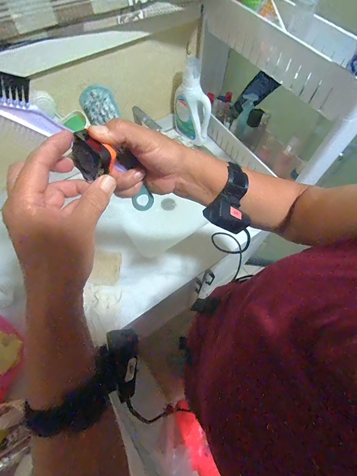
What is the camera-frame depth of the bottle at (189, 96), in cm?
79.1
